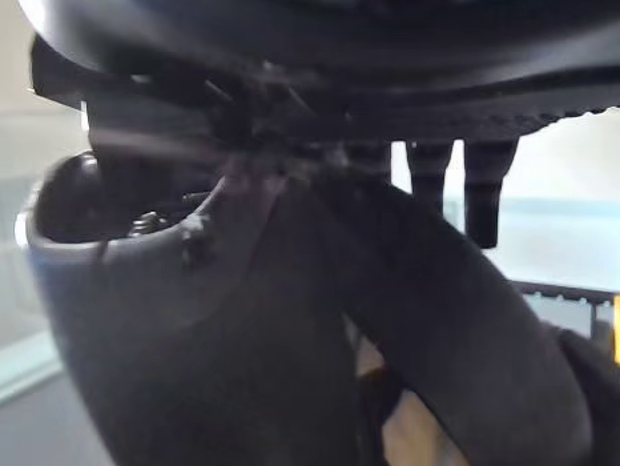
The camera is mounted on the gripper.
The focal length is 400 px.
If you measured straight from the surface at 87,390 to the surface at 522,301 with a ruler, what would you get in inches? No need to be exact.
3 in

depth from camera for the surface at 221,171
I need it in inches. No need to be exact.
3 in

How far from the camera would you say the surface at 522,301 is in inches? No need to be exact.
3 in

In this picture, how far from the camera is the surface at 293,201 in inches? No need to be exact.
3 in

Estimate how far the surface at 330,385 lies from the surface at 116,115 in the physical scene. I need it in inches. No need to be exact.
2 in

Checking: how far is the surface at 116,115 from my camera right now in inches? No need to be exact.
3 in

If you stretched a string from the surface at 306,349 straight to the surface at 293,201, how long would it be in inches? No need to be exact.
1 in

